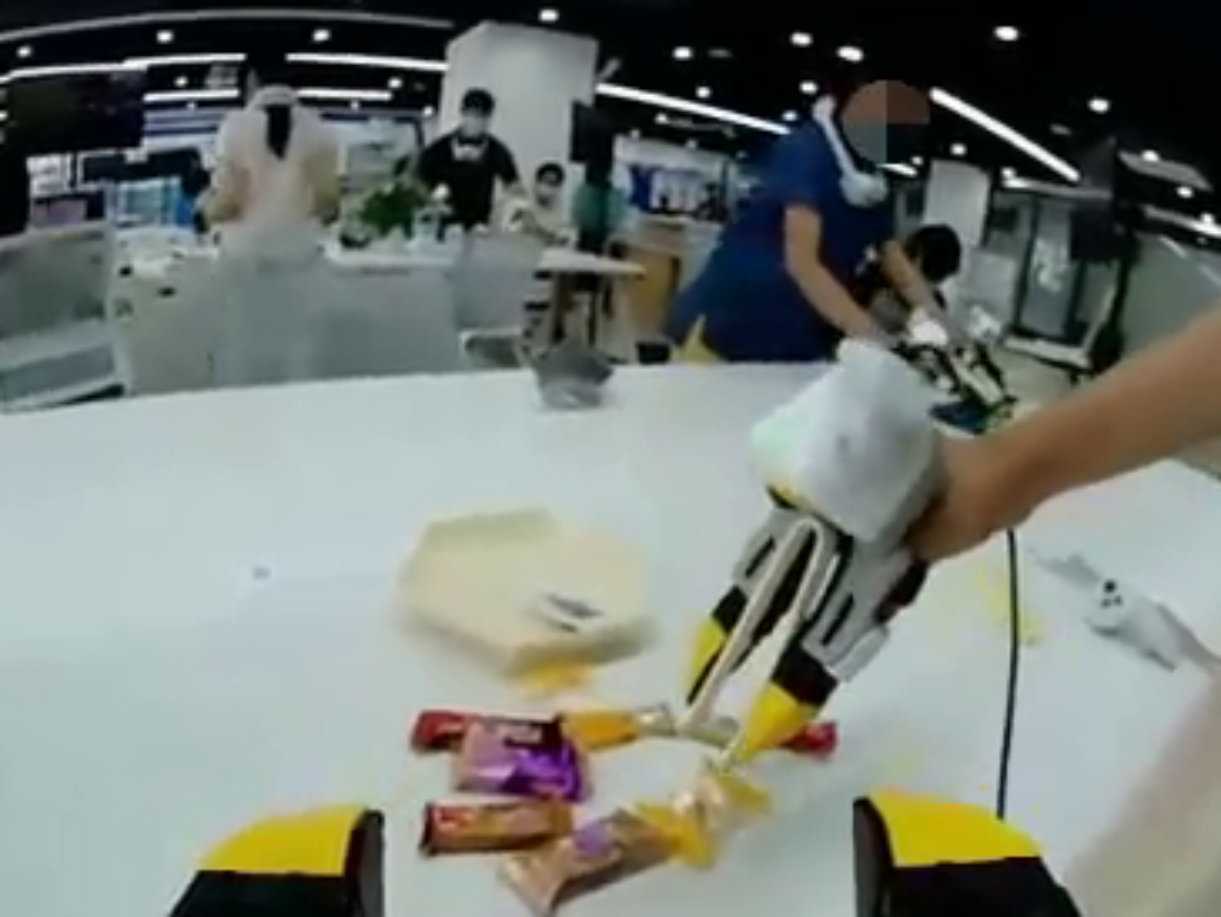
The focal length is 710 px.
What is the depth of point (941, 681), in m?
0.528
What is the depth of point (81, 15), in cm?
345.0
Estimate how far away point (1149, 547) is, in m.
0.835
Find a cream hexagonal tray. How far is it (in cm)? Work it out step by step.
Position in the image: (523, 587)
Opposite edges: (399, 600), (642, 580)
Apparent size = sqrt((642 - 399)^2 + (600 - 580)^2) = 244 px
Actual size: about 20.3 cm
Distance = focal length * actual size / apparent size = 710 * 20.3 / 244 = 59.1 cm
